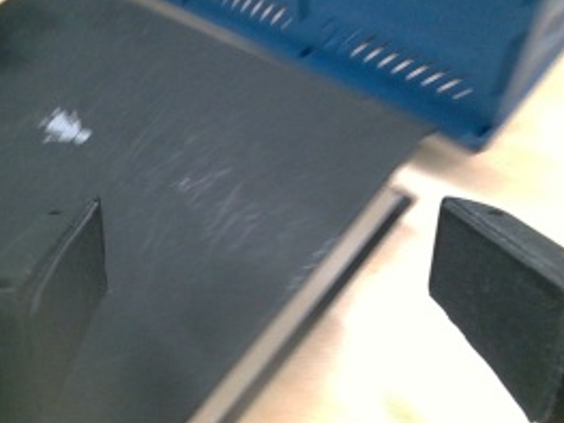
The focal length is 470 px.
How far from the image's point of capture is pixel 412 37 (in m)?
0.17

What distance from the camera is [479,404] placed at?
0.14 m

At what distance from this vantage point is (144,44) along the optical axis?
7.24 inches

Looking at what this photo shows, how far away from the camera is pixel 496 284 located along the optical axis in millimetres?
83

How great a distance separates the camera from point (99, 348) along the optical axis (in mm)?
110

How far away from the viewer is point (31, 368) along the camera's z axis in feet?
0.21

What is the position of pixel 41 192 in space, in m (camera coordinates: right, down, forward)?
(-0.084, -0.007, 0.153)

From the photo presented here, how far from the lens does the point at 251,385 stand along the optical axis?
145 mm

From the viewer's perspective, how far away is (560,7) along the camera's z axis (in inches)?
5.99

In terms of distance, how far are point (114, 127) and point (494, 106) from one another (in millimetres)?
133

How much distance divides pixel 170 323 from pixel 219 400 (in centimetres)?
3.0

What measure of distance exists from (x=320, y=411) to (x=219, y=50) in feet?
0.43

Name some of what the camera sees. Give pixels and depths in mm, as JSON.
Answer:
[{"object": "black hardcover book", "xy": [95, 172], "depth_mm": 155}, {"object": "blue rack", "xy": [417, 3], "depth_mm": 155}]

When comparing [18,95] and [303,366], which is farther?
[18,95]

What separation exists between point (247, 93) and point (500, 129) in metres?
0.10

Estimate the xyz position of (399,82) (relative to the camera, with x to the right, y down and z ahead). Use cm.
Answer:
(4.5, -5.0, 18.6)

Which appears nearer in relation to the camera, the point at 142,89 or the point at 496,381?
the point at 496,381
